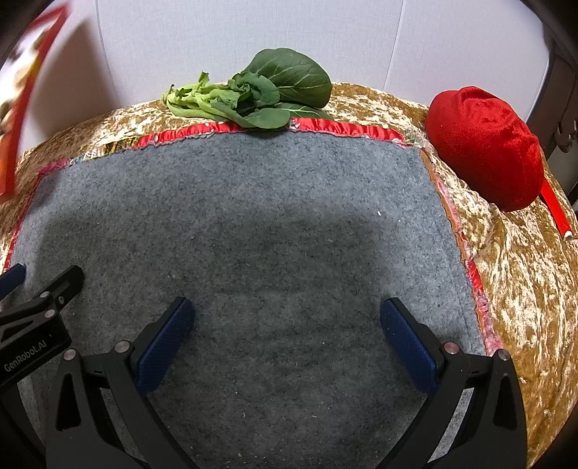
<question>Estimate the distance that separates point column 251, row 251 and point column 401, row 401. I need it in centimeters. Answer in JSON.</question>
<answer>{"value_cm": 11.2}</answer>
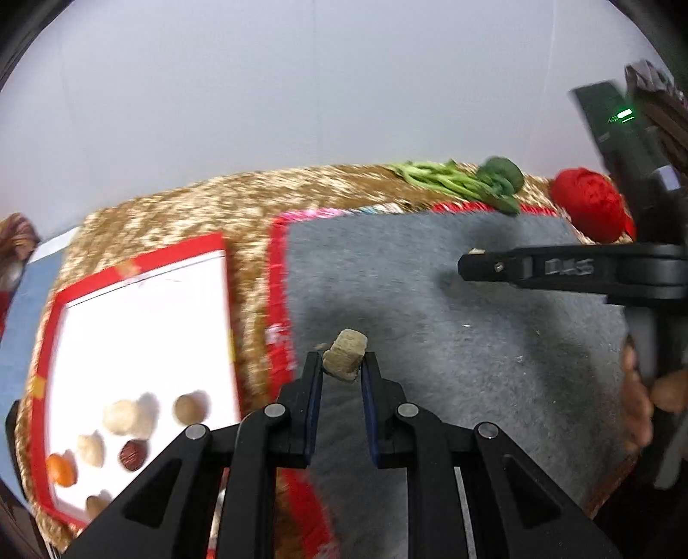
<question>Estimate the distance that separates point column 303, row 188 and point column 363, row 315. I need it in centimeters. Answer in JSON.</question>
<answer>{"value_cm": 19.4}</answer>
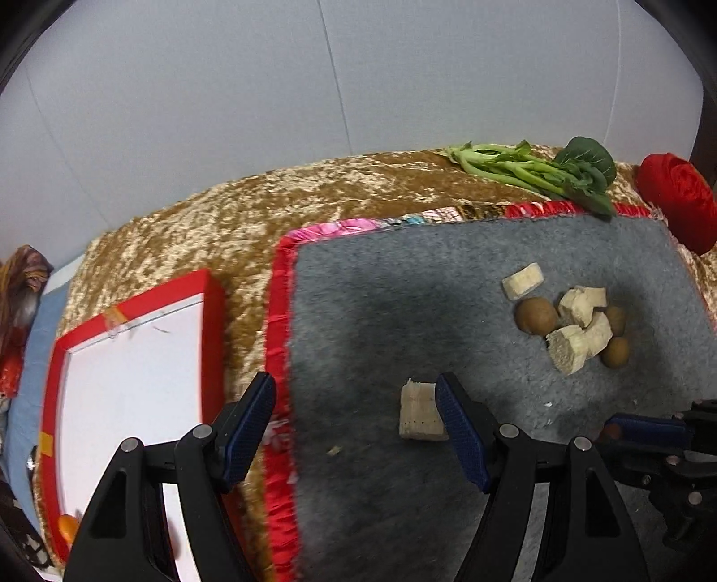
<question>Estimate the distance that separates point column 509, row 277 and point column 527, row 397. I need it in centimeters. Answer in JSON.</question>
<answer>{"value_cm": 7.3}</answer>
